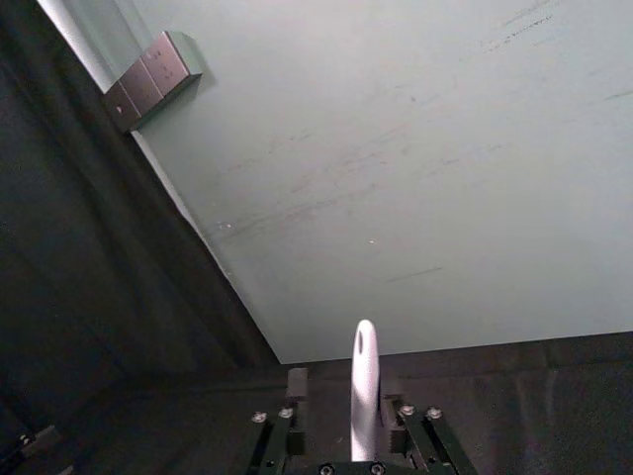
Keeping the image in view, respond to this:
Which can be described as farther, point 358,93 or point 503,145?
point 358,93

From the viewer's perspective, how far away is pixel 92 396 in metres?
0.832

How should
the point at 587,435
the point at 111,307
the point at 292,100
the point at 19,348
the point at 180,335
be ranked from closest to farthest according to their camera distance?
the point at 587,435
the point at 292,100
the point at 19,348
the point at 111,307
the point at 180,335

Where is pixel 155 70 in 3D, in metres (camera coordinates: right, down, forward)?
(-0.308, -0.322, 0.743)

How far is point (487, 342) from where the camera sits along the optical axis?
74.8 cm

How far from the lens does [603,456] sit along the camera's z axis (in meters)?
0.260

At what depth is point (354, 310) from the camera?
857 mm

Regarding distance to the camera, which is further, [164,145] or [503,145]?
[164,145]

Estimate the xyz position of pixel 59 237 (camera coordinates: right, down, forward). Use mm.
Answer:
(-534, -3, 806)

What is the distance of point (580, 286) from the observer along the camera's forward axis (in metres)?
0.628

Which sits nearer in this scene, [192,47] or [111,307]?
[192,47]

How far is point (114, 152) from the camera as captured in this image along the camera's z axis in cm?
86.0

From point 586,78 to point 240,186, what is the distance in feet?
2.036

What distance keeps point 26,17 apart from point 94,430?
81.8 cm

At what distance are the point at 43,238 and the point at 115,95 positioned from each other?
333 mm

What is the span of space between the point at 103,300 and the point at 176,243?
197 mm

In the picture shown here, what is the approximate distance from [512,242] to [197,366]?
0.753 meters

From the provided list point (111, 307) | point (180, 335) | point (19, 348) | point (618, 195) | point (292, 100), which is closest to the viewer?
point (618, 195)

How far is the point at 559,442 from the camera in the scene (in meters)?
0.281

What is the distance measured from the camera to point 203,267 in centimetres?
92.6

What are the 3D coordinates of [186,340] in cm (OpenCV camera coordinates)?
(-31.3, 24.8, 93.9)

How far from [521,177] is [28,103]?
93.6 centimetres

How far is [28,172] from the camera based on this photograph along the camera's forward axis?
2.550 ft
